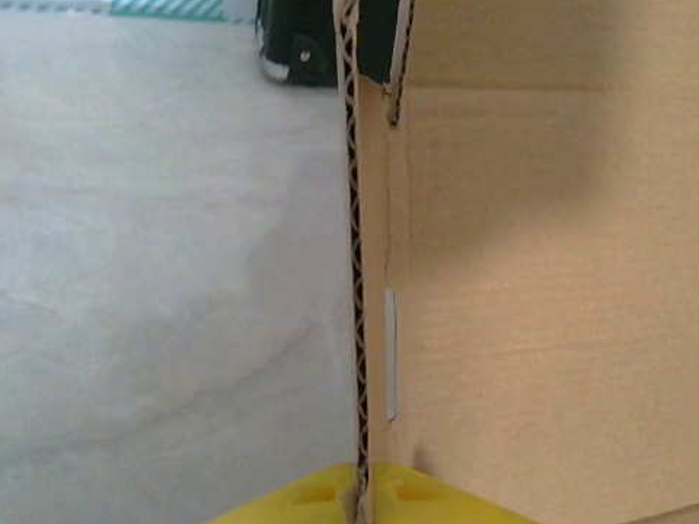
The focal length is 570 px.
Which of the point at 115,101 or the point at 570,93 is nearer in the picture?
the point at 570,93

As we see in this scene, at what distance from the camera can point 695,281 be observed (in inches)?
7.23

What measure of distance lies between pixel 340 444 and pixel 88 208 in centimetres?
17.5

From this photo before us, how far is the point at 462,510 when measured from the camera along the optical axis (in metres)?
0.073

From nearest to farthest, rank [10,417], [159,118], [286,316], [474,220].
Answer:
[474,220] < [10,417] < [286,316] < [159,118]

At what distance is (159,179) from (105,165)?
31 millimetres

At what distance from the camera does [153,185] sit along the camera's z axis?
314 mm

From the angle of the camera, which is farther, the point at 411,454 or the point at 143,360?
the point at 143,360

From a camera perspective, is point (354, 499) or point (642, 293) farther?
point (642, 293)

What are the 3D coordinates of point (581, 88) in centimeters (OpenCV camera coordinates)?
(6.6, -4.9, 16.2)

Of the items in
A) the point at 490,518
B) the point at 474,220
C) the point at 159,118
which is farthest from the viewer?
the point at 159,118

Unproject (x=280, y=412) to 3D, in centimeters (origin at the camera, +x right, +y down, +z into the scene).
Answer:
(-2.8, 6.2, 23.2)

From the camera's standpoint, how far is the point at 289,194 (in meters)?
0.331

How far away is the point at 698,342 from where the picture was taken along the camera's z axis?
189 mm

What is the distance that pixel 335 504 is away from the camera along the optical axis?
0.076 m

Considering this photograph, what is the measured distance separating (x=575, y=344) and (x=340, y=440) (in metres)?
0.102

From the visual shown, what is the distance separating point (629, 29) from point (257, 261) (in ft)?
0.626

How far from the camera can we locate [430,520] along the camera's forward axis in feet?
0.231

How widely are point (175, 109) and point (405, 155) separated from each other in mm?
259

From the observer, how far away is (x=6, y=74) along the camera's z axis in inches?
14.12

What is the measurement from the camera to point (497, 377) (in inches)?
6.71

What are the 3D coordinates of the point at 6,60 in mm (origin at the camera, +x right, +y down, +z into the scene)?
(-219, -129, 370)

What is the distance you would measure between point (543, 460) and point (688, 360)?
0.201 feet
